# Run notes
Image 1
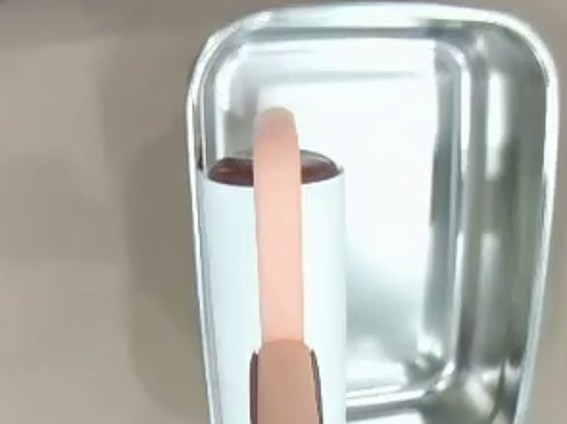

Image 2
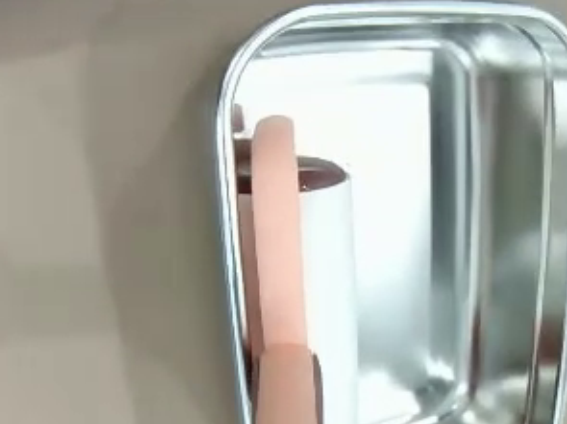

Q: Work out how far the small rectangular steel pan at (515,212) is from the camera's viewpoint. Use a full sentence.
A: The small rectangular steel pan at (515,212) lies at roughly 25.7 cm from the camera.
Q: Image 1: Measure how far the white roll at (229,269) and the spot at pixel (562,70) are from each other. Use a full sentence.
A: The distance of the white roll at (229,269) from the spot at pixel (562,70) is about 18.2 cm.
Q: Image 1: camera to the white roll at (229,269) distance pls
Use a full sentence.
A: From where the picture was taken, the white roll at (229,269) is about 20.6 cm away.
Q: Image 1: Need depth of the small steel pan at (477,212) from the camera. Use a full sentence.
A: Looking through the camera, the small steel pan at (477,212) is about 29.0 cm away.
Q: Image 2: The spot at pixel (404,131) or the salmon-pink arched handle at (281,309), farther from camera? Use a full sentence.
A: As for the spot at pixel (404,131) and the salmon-pink arched handle at (281,309), the farther away is the spot at pixel (404,131).
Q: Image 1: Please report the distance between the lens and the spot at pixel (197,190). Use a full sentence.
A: Looking through the camera, the spot at pixel (197,190) is about 21.7 cm away.
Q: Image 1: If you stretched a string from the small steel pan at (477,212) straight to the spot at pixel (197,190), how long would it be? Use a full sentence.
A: In the real scene, the small steel pan at (477,212) and the spot at pixel (197,190) are separated by 13.1 cm, point to point.
